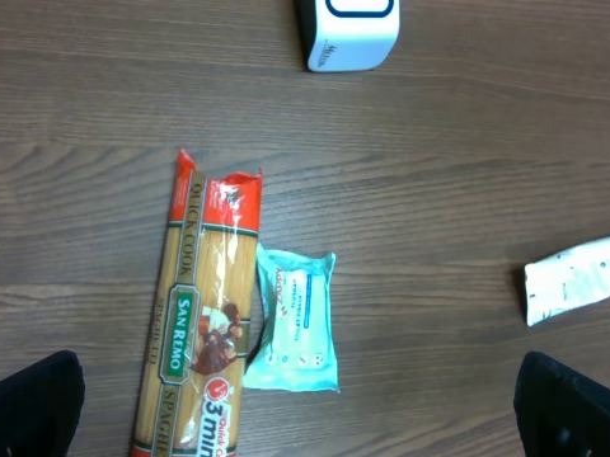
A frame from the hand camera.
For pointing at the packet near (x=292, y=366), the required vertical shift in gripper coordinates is down.
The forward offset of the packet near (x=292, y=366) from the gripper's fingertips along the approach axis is 20.0 cm.
